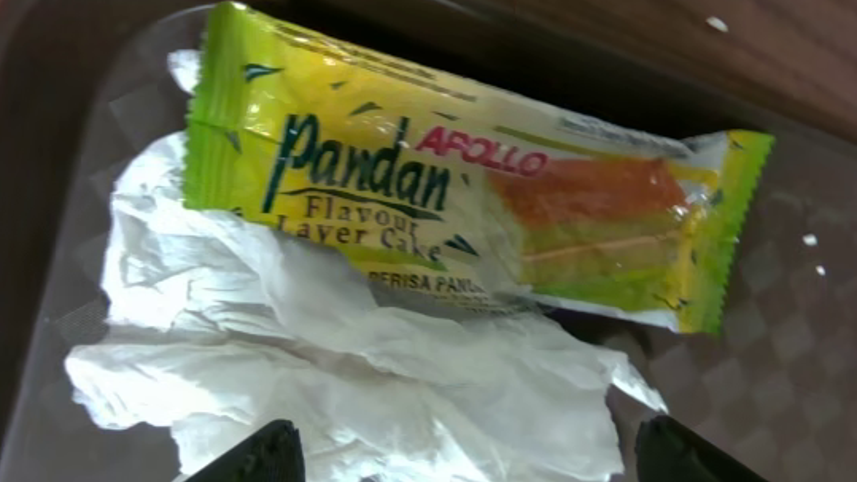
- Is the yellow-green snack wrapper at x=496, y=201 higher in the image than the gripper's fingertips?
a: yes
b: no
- a
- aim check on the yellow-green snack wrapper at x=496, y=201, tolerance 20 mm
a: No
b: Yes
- a
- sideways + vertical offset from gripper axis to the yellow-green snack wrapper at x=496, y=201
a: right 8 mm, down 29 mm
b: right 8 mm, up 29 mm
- b
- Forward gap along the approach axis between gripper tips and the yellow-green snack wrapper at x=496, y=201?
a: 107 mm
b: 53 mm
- b
